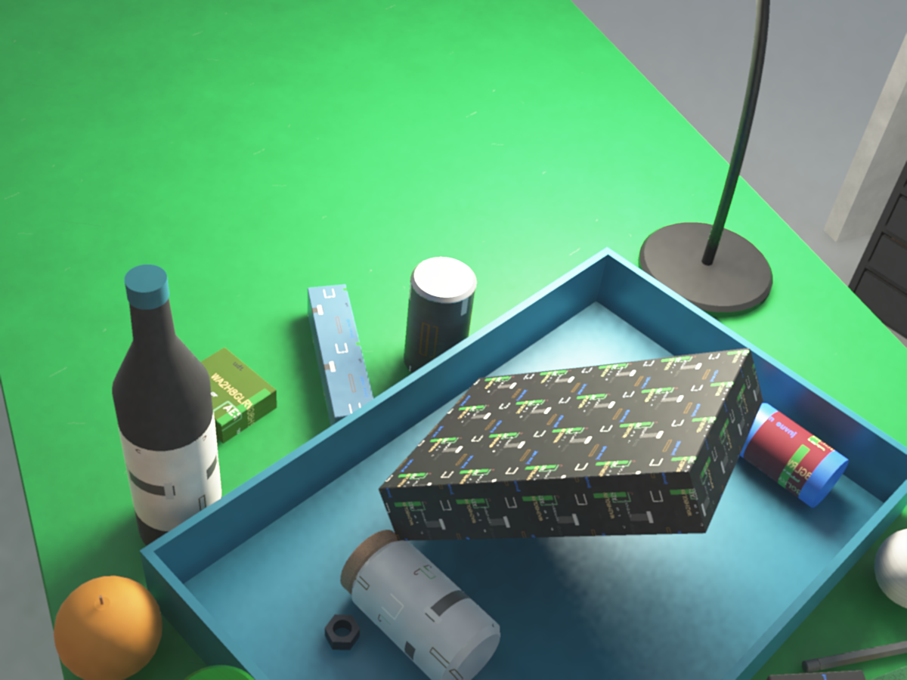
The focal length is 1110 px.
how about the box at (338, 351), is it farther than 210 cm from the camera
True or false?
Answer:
false
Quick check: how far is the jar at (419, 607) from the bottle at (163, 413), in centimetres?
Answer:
25.6 cm
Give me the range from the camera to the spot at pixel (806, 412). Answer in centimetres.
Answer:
111.3 cm
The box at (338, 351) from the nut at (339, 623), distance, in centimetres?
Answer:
29.5 cm
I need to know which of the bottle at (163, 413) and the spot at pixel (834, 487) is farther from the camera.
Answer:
the spot at pixel (834, 487)
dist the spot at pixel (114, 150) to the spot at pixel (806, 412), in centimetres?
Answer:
88.2 cm
